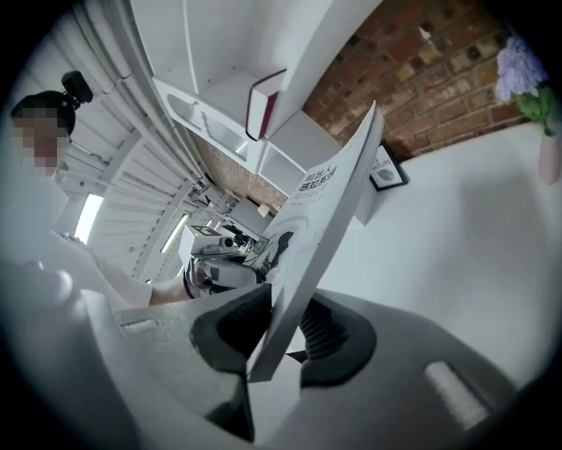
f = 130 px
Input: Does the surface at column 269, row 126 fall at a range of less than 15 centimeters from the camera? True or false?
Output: False.
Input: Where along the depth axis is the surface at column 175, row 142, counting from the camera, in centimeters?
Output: ~129.2 centimeters.
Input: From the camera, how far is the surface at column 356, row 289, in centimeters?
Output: ~37.8 centimeters.
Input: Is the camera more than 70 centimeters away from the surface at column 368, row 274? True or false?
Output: False.
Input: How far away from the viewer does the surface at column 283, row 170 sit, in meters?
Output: ~0.697 meters.
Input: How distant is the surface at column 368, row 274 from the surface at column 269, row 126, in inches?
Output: ~21.6 inches.
